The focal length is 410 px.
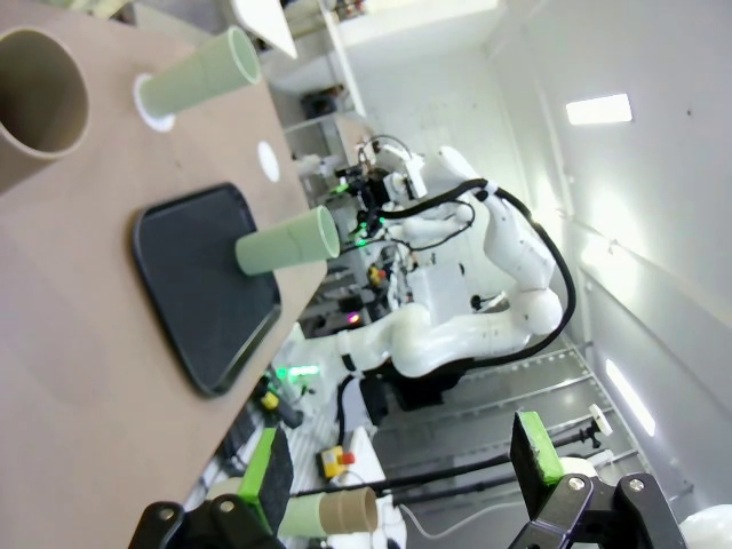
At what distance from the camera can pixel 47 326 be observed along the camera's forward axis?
291 mm

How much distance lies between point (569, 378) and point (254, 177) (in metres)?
4.105

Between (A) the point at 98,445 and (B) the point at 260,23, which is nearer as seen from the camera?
(A) the point at 98,445

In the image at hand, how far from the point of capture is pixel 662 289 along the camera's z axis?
259.0cm

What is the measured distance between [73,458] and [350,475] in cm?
98.5

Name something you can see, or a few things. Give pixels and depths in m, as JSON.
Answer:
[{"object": "green cup", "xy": [288, 240], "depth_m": 0.650}, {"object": "tray", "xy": [206, 292], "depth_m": 0.569}, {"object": "brown cup", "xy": [40, 90], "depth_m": 0.190}]

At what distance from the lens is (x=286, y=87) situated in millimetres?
4130

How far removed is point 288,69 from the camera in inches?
145.24

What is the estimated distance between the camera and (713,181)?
1.776 meters

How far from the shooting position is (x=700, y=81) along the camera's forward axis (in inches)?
62.43

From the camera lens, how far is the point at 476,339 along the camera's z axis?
3.317ft

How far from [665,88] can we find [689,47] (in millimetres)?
403

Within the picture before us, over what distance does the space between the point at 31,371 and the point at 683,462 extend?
154.64 inches

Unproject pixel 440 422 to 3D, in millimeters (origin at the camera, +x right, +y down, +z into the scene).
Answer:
(780, 1450, 4093)

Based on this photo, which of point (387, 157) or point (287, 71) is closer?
point (387, 157)

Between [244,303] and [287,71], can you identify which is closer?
[244,303]

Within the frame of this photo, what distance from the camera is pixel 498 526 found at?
2680 millimetres

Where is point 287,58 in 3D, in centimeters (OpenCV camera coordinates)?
(-76.2, -219.0, 366.4)
